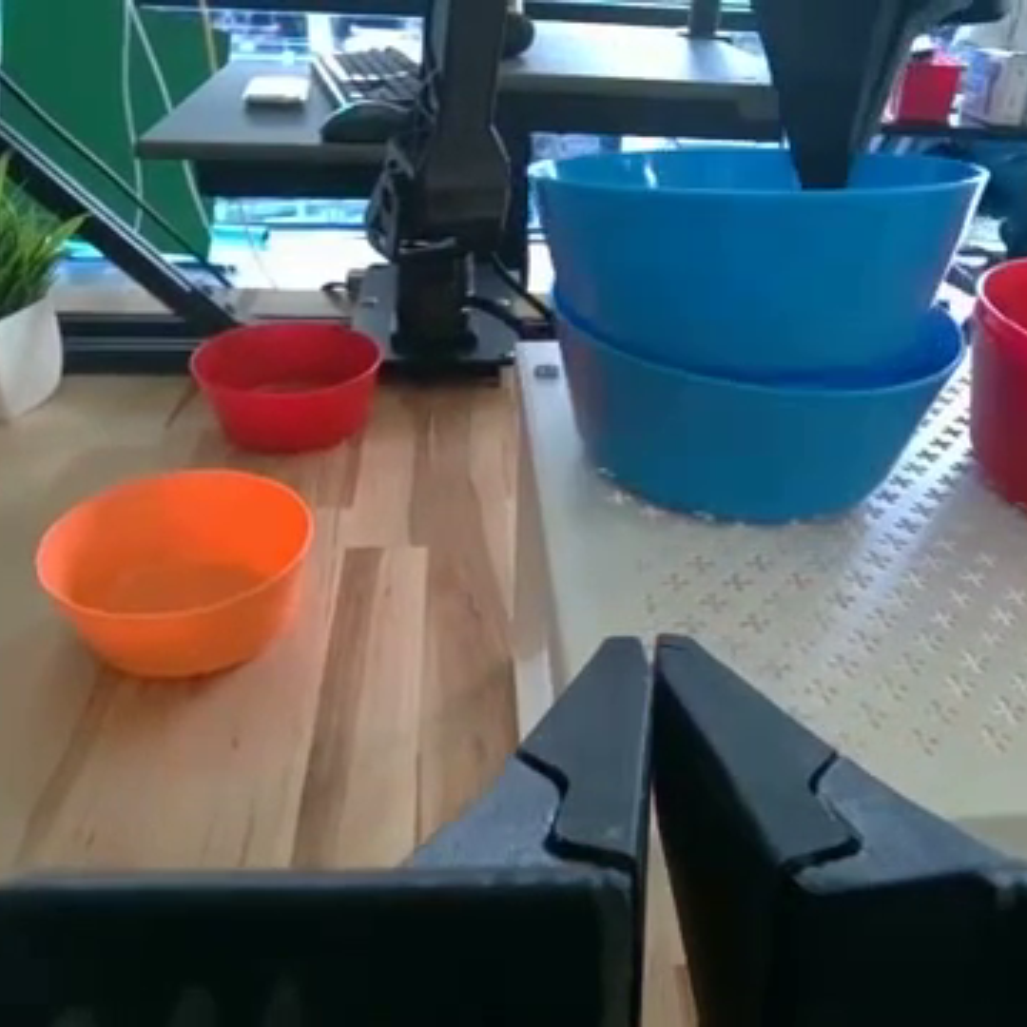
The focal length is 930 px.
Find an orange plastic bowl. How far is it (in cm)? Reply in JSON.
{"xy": [172, 554], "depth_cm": 45.7}
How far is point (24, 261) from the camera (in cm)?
55.2
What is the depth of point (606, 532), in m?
0.245
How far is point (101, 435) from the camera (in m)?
0.581
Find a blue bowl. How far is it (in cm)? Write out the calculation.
Pixel: (751, 280)
Edge pixels: (554, 265), (948, 265)
Apparent span = 948 - 554 = 394 px
Physical span ~ 9.3 cm
Distance = focal length * physical span / apparent span = 930 * 9.3 / 394 = 22.0 cm
